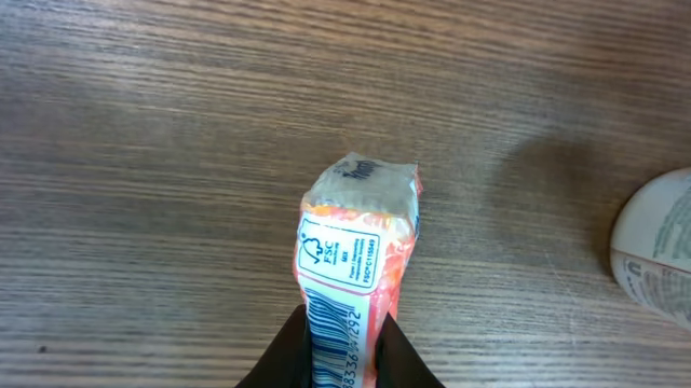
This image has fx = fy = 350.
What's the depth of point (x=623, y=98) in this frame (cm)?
around 15 centimeters
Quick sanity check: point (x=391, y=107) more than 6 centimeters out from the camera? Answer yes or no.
yes
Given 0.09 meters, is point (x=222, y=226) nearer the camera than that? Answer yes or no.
no
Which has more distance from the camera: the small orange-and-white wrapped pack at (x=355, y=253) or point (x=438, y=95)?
point (x=438, y=95)
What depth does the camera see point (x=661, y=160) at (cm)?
around 15 centimeters
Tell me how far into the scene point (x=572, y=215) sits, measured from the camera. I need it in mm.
around 153 millimeters
